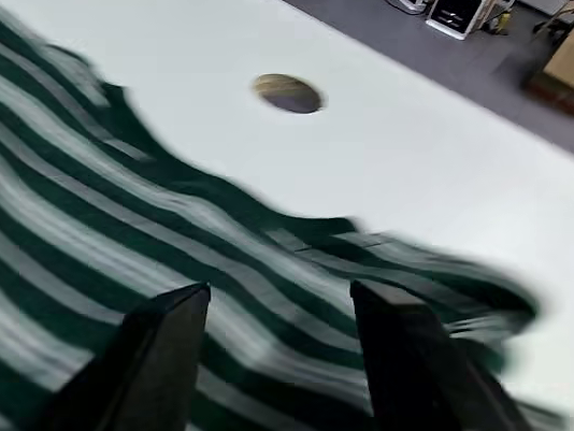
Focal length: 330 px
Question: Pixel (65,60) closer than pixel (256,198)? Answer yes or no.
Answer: no

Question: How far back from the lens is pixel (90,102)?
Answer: 221 mm

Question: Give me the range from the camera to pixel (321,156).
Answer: 235 mm

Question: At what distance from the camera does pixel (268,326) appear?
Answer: 134 mm

